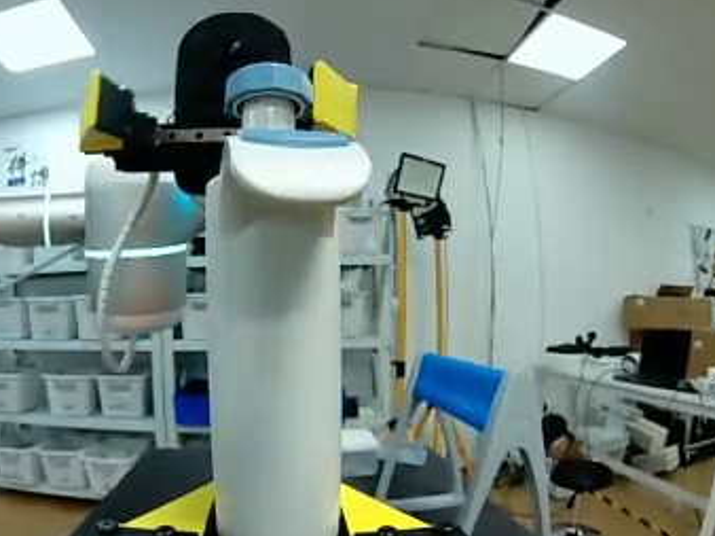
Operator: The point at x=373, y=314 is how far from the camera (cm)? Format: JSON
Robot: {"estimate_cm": 266.1}
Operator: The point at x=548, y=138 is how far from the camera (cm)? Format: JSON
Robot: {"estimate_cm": 321.5}
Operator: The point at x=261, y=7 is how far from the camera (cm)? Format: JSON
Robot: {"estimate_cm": 199.3}
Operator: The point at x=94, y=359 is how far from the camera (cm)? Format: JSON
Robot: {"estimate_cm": 235.1}
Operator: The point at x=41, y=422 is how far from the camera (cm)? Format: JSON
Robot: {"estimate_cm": 185.9}
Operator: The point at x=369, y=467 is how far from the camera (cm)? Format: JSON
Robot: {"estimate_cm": 83.8}
